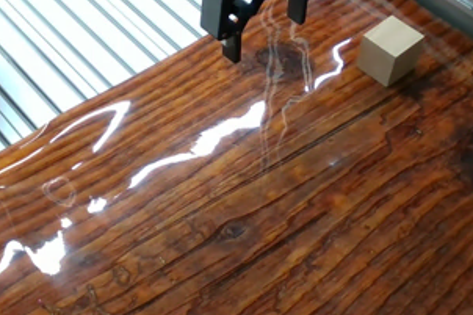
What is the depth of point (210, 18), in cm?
68.0
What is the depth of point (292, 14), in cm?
76.5
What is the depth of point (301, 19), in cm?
75.7
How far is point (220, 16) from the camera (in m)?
0.658
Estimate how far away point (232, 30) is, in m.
0.684
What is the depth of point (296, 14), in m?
0.759
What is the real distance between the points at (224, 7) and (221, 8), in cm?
0.3
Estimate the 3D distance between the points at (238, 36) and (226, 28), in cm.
2.6
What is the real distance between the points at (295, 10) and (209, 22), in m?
0.121
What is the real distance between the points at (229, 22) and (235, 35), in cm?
1.7
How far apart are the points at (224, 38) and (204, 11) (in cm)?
4.2
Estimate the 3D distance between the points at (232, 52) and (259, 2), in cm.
6.1
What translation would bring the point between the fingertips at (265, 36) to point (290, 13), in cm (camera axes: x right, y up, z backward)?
2.7, 2.8, -1.8
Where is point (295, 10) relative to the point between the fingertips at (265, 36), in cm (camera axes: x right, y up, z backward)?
3.1, 3.0, -0.9
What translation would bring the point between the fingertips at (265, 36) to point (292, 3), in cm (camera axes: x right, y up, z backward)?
2.8, 3.6, -0.8
